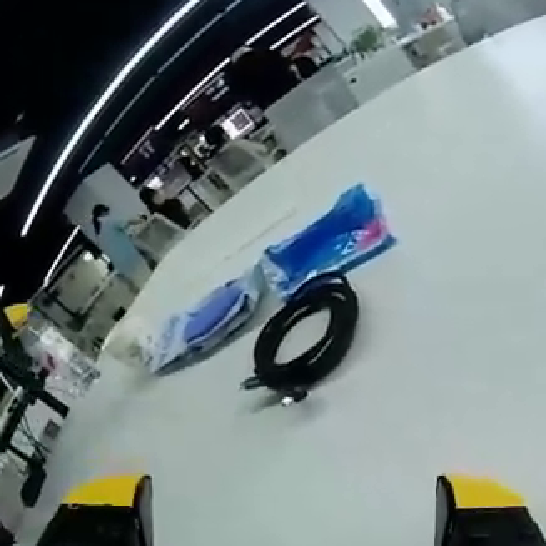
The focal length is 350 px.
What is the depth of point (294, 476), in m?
0.20
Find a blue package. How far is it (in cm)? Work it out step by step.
Location: (343, 239)
Endpoints: (267, 275), (381, 211)
Size in the image = √((381 − 267)² + (275 − 211)²) = 131 px
True size ≈ 13.3 cm
Depth = focal length × true size ÷ size in the image = 350 × 13.3 ÷ 131 = 35.5 cm
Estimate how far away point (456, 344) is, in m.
0.18
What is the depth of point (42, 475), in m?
0.57
